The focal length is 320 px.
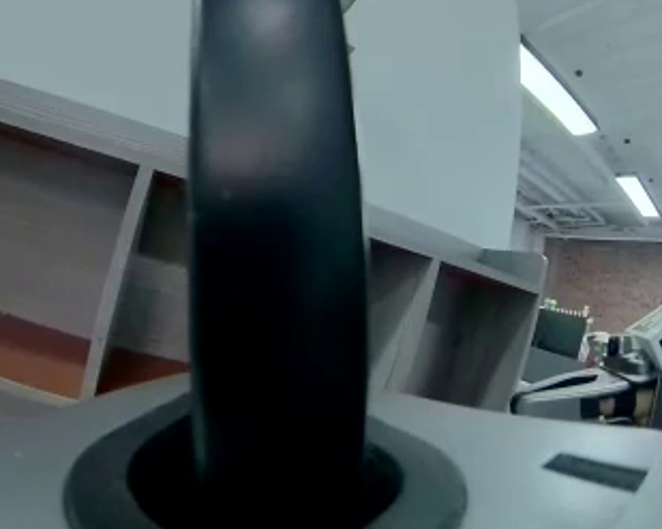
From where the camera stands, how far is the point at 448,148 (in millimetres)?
544

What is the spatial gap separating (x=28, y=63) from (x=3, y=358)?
1.118 feet

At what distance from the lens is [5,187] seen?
0.242 m

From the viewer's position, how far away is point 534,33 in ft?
5.537

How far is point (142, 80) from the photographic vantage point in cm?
30.2

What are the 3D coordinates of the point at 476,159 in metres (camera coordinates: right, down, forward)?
(0.279, -0.187, 0.584)

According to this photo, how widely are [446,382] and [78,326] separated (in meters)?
0.598

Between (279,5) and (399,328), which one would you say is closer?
(279,5)

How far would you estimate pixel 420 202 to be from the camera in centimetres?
52.2

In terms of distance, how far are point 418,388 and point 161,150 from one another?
1.805 feet

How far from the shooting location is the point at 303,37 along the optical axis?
55 mm

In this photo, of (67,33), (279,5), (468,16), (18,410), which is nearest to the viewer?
(279,5)

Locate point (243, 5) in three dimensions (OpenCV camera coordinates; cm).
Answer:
(-1.6, -5.3, 5.2)

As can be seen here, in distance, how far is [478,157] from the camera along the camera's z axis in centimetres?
58.8

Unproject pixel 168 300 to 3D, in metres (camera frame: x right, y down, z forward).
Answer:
(-0.192, 0.049, 0.358)

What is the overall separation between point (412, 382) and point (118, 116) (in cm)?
59.3

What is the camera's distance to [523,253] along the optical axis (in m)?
0.529

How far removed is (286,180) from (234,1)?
0.041 metres

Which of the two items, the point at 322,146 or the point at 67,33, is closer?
the point at 322,146

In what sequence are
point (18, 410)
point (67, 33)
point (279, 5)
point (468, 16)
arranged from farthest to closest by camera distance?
1. point (468, 16)
2. point (18, 410)
3. point (67, 33)
4. point (279, 5)

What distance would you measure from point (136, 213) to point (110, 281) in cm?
5.8

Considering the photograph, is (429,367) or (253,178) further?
(429,367)

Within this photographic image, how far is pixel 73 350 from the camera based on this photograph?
0.905ft
